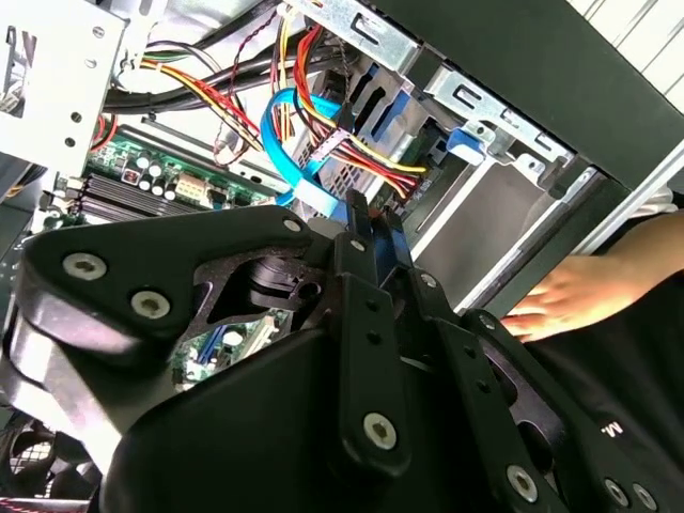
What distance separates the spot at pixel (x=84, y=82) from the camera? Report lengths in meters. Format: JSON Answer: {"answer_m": 0.14}
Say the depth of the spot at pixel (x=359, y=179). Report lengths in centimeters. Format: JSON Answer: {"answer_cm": 22}
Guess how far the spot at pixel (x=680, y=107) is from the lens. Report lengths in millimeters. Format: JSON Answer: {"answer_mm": 382}
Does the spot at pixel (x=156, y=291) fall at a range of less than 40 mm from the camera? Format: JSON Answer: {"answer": false}
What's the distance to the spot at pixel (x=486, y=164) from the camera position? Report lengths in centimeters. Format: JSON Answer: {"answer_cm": 20}
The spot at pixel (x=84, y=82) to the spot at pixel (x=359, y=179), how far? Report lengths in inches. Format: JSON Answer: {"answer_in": 5}
